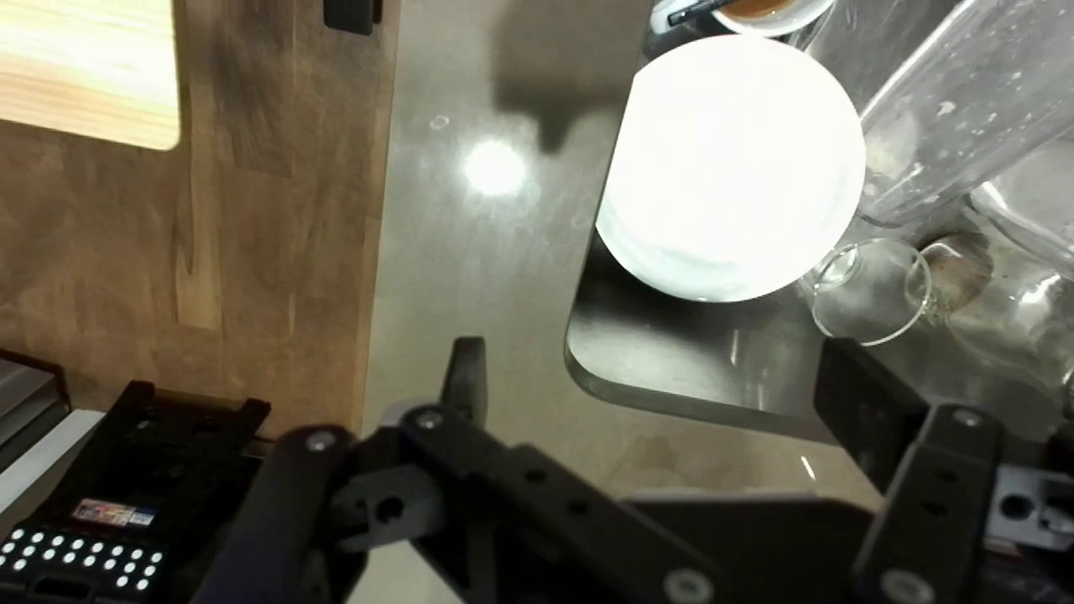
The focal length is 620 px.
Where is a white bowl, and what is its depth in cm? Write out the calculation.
Pixel: (736, 173)
Edges: (703, 300), (772, 41)
Apparent span = sqrt((772 - 703)^2 + (300 - 41)^2) = 268 px
True span ≈ 15.8 cm
Depth = focal length * true span / apparent span = 620 * 15.8 / 268 = 36.6 cm
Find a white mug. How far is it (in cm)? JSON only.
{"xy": [769, 26], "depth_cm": 34.0}
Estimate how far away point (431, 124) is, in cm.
25.3
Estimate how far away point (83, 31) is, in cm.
42.4
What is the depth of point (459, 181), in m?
0.263
